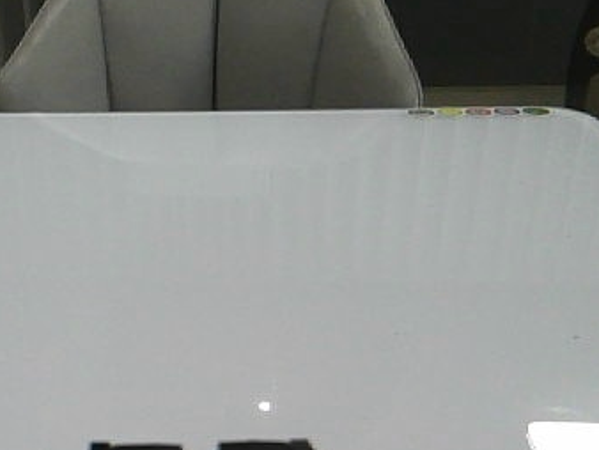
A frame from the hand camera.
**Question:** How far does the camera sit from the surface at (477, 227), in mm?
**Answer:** Along the camera's viewing axis, the surface at (477, 227) is 650 mm out.

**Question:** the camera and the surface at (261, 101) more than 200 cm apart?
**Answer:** no

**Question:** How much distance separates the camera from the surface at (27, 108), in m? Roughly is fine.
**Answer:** Seen from the camera, the surface at (27, 108) lies at a depth of 0.97 m.

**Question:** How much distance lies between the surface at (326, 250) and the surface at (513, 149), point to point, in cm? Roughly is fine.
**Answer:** Measured point to point, the surface at (326, 250) and the surface at (513, 149) are 28 cm apart.

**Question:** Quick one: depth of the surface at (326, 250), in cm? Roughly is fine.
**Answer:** The surface at (326, 250) sits 61 cm from the camera.

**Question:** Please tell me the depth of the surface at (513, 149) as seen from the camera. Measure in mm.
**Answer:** The surface at (513, 149) sits 813 mm from the camera.

